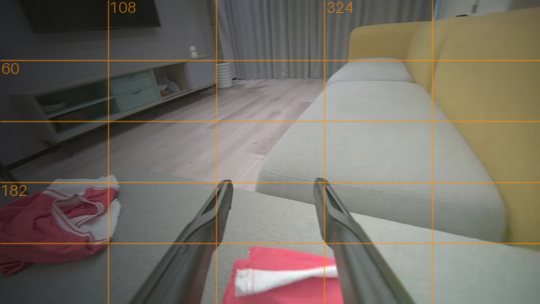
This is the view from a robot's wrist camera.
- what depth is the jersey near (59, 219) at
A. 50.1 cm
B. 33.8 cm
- B
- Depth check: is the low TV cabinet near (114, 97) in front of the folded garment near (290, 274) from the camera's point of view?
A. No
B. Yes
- A
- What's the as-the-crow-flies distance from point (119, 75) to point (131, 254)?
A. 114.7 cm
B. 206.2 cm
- B
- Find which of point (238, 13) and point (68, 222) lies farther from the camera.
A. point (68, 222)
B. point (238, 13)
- B
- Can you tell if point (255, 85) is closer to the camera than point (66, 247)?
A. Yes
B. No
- B
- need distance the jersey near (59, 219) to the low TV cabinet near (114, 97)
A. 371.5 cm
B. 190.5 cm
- B
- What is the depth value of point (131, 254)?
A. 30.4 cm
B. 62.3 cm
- A
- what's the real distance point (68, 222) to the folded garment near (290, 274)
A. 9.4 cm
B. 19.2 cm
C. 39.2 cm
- C
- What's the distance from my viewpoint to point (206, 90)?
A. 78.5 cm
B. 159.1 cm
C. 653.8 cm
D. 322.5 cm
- D
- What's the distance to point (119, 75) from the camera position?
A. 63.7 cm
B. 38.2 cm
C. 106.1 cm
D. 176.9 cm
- D
